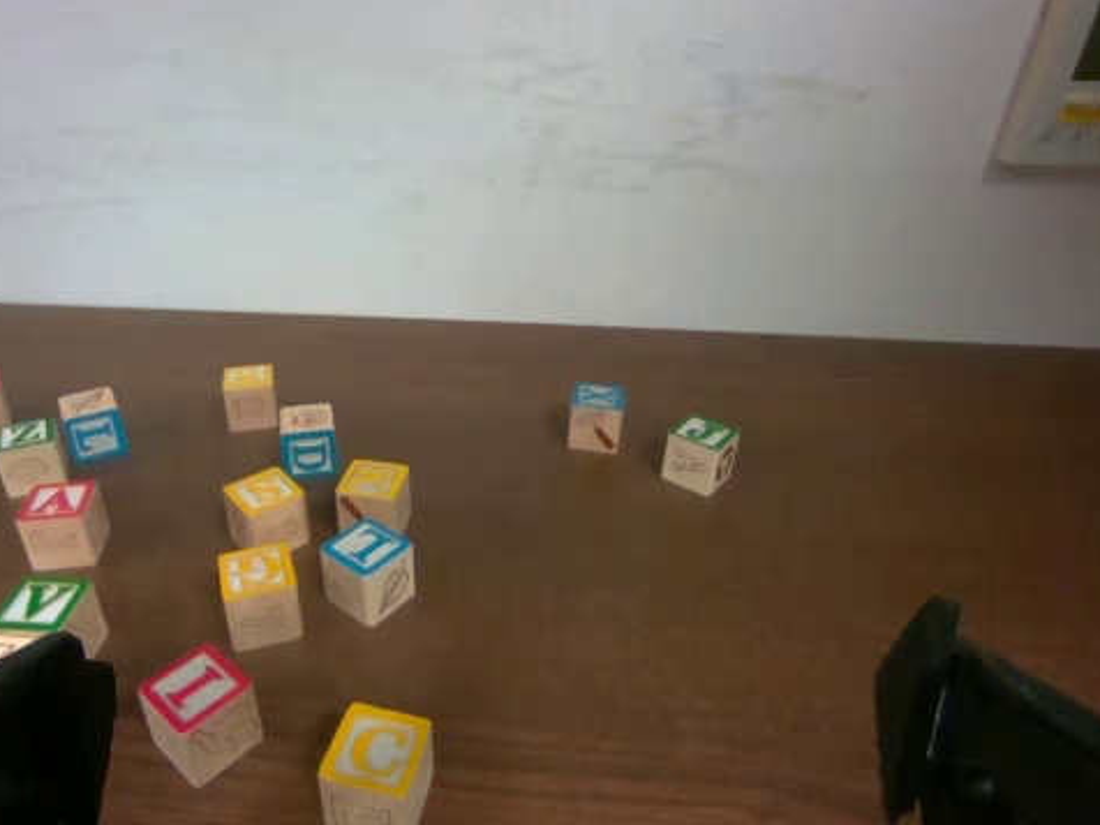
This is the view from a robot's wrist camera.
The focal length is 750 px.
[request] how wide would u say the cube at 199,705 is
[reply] 0.038 meters
